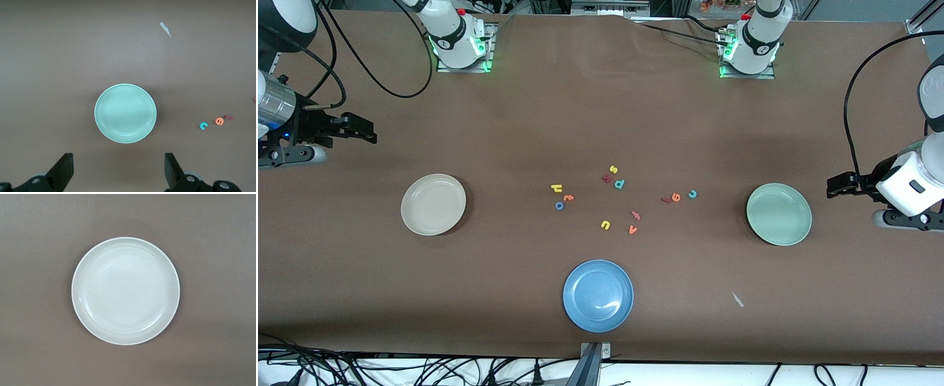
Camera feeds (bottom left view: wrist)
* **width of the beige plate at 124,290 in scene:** 20.1 centimetres
